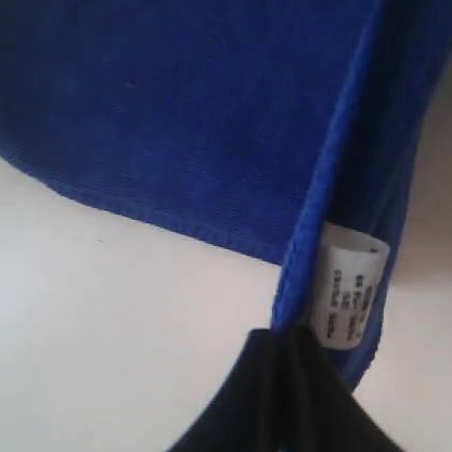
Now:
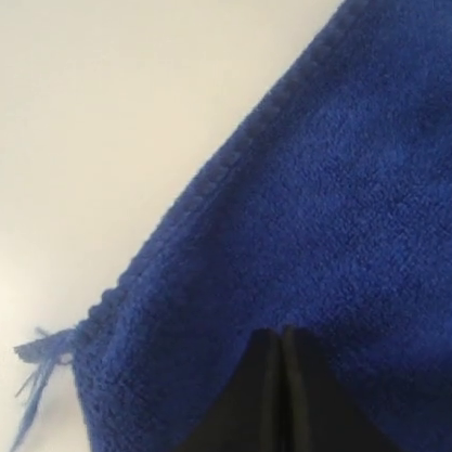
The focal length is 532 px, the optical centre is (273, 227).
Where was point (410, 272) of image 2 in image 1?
out of view
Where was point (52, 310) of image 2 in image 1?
out of view
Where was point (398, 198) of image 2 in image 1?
out of view
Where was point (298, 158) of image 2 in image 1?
out of view
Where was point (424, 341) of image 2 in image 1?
out of view
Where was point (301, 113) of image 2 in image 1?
out of view
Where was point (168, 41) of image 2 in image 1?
out of view
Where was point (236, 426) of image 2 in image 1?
on the gripper
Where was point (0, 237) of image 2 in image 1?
out of view
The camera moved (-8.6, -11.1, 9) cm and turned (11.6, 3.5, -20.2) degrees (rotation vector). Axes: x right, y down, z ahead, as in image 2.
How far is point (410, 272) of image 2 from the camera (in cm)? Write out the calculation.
Same point in image 1: out of view, so can't triangulate
Depth ~ 12.6 cm
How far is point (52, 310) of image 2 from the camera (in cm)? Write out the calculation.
Same point in image 1: out of view, so can't triangulate
Depth ~ 14.4 cm
